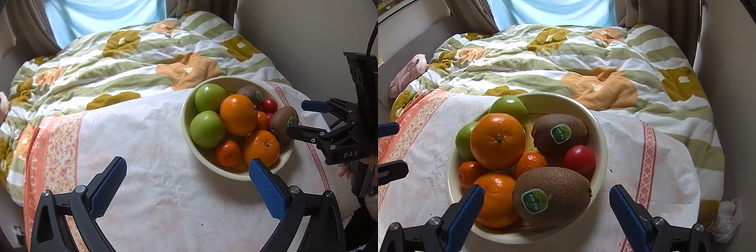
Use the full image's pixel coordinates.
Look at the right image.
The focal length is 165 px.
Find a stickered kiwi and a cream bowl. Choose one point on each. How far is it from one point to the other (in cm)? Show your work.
Stickered kiwi: pixel (559, 134), depth ≈ 16.9 cm
Cream bowl: pixel (603, 141), depth ≈ 16.5 cm
Gap in the image plane ≈ 4.6 cm
Depth gap = 16.9 - 16.5 = 0.4 cm
Straight-line distance = √(gap in the image plane² + depth gap²) = √(4.6² + 0.4²) = 4.6 cm
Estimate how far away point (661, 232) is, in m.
0.06
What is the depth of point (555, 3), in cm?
100.6
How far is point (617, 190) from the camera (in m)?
0.10
